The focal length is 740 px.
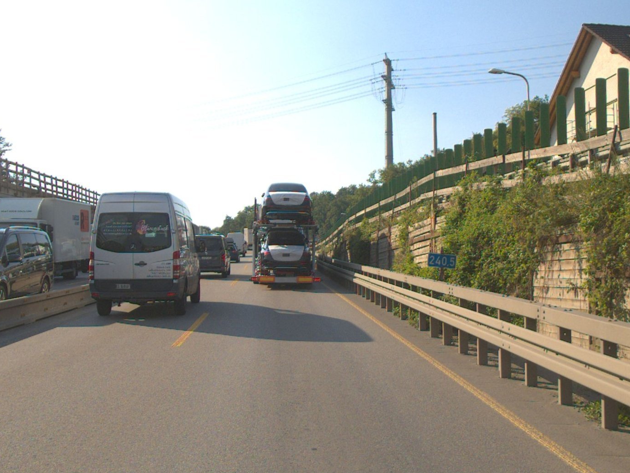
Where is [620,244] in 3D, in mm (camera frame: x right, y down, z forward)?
(3712, 91, 9101)

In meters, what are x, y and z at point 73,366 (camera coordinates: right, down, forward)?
(-3.09, 1.58, 9.37)

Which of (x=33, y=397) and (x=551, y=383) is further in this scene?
(x=551, y=383)

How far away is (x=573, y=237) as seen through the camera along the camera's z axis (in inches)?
409

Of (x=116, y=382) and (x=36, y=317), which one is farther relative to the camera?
(x=36, y=317)

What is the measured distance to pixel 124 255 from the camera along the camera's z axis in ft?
48.7

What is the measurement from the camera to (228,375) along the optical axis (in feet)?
28.4

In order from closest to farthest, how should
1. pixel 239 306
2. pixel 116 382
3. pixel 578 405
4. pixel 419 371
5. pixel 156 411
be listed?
pixel 156 411
pixel 578 405
pixel 116 382
pixel 419 371
pixel 239 306

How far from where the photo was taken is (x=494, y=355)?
34.6ft

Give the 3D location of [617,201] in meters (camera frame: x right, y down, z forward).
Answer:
(3.75, -0.42, 9.24)

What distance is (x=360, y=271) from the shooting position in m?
25.0

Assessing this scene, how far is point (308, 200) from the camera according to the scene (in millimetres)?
25962

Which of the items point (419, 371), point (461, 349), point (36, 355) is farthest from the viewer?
point (461, 349)

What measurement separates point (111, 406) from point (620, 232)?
6216mm

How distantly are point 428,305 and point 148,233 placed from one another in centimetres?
581

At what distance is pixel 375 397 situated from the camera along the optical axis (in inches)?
296

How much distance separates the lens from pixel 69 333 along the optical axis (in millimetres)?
12962

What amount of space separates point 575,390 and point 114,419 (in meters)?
4.48

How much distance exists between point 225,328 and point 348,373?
203 inches

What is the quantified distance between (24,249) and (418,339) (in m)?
10.1

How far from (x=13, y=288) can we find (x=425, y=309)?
9.28 meters

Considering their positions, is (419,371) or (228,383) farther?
(419,371)

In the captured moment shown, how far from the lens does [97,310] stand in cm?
1565
